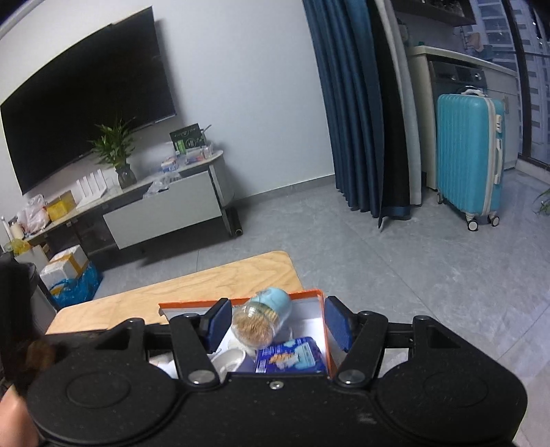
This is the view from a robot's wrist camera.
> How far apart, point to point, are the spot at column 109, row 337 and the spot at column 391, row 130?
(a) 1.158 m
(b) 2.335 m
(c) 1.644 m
a
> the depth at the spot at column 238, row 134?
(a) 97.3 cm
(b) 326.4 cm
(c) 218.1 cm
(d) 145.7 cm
d
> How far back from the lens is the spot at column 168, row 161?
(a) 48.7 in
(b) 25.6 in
a
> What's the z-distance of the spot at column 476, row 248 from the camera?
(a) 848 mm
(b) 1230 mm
a
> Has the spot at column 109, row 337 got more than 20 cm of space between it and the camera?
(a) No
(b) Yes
a
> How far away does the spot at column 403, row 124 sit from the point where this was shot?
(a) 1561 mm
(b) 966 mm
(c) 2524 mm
b
